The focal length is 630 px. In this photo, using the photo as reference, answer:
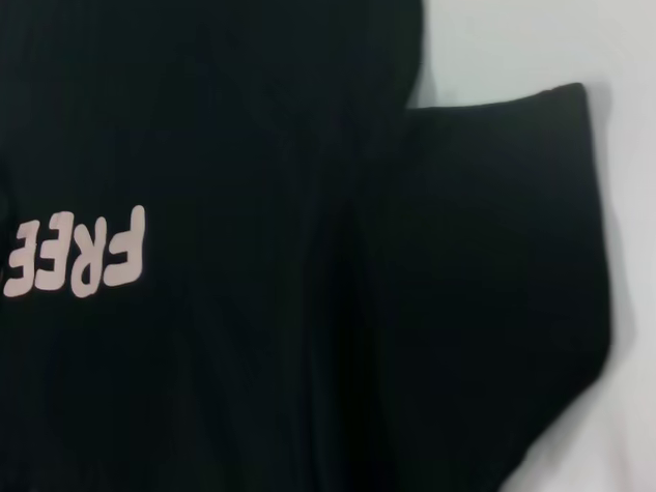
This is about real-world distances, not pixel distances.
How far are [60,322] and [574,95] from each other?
337 millimetres

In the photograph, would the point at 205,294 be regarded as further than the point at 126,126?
No

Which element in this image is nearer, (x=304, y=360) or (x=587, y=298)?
(x=587, y=298)

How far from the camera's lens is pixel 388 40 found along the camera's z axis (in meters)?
0.31

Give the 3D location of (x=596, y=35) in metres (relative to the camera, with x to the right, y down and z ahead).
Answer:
(0.108, -0.084, 0.253)

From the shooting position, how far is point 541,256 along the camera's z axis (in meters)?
0.24

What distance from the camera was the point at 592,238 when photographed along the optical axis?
0.24 metres

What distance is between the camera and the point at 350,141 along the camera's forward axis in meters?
0.31

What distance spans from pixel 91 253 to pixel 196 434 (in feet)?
0.50

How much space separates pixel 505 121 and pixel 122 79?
0.919 ft

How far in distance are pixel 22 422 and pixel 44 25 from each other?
31.3 cm

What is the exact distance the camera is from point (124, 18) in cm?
45.1

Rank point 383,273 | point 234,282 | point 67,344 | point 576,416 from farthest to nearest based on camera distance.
point 67,344
point 234,282
point 383,273
point 576,416

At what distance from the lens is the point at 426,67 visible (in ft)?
0.98

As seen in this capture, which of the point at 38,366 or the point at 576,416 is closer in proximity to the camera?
the point at 576,416

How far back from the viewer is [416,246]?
0.28m

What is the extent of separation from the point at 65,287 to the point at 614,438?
342 millimetres

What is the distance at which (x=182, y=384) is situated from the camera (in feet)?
1.12

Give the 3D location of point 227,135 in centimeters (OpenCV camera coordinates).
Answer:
(-5.8, -6.4, 36.2)

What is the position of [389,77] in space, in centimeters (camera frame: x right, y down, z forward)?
(3.0, -8.2, 30.7)

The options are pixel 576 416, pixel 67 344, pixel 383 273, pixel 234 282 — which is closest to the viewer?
pixel 576 416

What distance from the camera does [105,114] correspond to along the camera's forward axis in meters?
0.44

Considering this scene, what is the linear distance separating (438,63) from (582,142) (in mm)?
81
